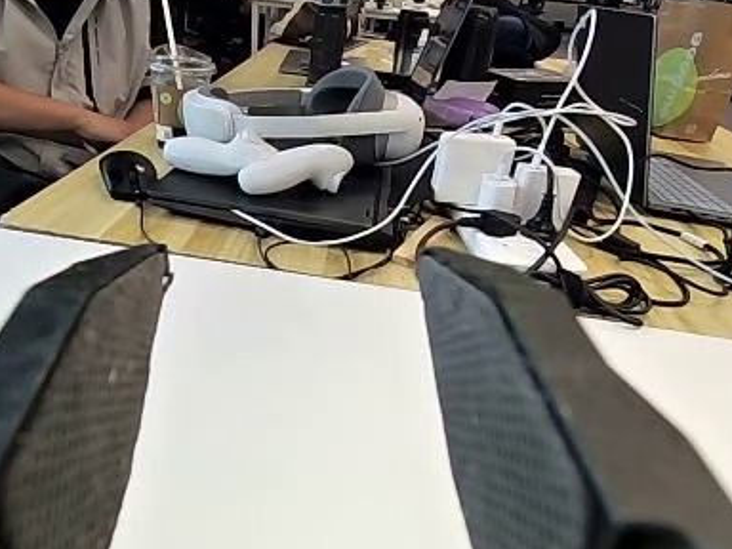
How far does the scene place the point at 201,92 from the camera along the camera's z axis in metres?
0.736

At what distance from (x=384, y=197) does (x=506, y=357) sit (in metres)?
0.622

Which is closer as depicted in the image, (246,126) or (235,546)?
(235,546)

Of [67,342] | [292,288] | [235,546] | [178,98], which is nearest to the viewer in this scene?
[67,342]

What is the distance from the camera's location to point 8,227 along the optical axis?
0.552 meters

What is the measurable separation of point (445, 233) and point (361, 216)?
10.6 cm

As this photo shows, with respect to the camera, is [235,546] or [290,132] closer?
[235,546]

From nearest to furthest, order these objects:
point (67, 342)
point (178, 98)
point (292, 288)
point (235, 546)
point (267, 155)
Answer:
point (67, 342), point (235, 546), point (292, 288), point (267, 155), point (178, 98)

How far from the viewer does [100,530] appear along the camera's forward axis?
70 mm

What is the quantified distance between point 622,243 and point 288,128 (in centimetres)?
40.5

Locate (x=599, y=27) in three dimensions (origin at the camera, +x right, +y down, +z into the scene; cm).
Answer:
(29.6, -31.8, 77.1)

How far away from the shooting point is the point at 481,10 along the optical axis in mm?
1129

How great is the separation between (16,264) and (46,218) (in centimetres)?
11.0

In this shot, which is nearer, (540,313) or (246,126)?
(540,313)

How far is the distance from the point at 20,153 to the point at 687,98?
1.292 meters

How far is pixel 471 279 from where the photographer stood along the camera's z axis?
0.080 metres

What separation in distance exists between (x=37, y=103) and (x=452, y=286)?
95.8 cm

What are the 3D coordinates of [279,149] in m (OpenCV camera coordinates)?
(-0.104, -0.151, 0.677)

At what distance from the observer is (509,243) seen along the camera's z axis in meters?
0.615

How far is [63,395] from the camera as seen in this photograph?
0.060 meters

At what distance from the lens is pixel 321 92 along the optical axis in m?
0.828

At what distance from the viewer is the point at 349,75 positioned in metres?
0.789

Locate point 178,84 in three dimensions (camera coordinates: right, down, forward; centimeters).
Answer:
(-26.5, -26.9, 77.9)
